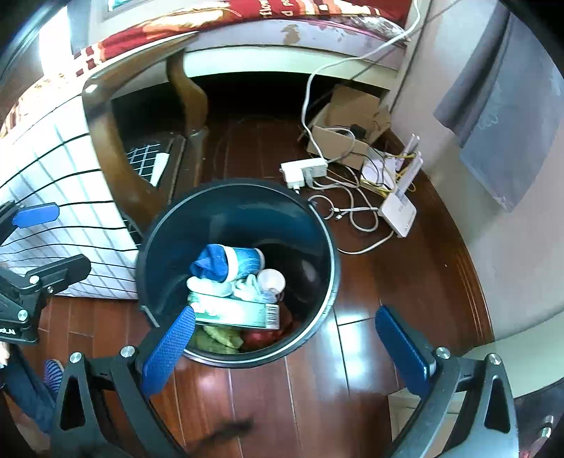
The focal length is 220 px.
Question: Give the pixel coordinates of the dark red wooden floor.
Answer: column 317, row 394

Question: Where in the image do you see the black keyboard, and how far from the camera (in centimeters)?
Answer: Not in frame.

Question: So is the carton located at column 236, row 311 further from the camera than 18 centimetres, would you say? Return a boolean.
Answer: True

Question: Depth reading at the point at column 160, row 235 (centimeters)?
Answer: 24.8

Question: Point to a white power strip.
Answer: column 304, row 171

Question: For the open brown cardboard box and the point at column 441, row 277, which is farther from the camera?
Answer: open brown cardboard box

